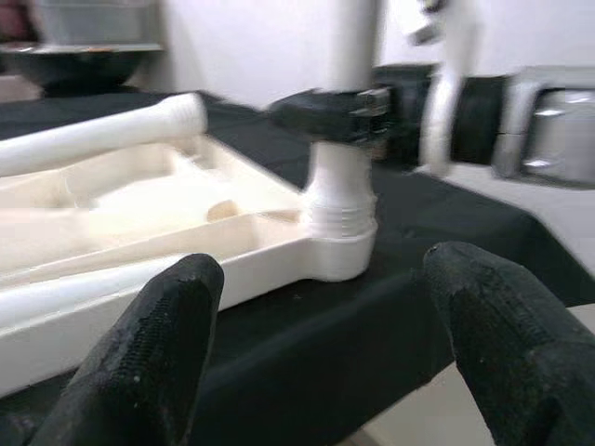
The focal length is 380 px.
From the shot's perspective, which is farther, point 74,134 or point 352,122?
point 74,134

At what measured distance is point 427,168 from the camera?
220mm

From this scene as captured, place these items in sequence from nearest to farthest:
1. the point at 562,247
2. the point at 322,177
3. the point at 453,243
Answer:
the point at 453,243 → the point at 322,177 → the point at 562,247

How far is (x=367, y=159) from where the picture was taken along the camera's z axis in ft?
0.844

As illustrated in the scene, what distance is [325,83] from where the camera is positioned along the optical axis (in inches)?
9.06

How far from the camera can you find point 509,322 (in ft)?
0.214

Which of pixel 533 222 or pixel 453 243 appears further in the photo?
pixel 533 222

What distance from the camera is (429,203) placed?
0.441 meters

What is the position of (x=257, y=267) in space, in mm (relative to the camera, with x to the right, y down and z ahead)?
(-30, 29, 256)

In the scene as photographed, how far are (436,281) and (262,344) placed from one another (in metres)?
0.170

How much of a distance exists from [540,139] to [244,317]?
199 mm

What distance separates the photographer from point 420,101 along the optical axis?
0.211 metres

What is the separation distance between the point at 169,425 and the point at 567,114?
0.650ft

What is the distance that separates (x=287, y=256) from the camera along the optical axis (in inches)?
10.46

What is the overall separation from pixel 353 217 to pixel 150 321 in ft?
0.679

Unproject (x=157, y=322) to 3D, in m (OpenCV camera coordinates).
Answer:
(-0.026, 0.018, 0.068)

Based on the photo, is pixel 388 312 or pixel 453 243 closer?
pixel 453 243

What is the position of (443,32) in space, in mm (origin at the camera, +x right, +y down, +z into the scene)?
(72, -96, 187)

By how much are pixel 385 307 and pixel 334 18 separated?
199 mm

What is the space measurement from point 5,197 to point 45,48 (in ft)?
2.678

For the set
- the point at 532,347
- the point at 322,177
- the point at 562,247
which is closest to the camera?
the point at 532,347

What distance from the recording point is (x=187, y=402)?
2.87 inches

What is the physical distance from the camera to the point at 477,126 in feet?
0.637
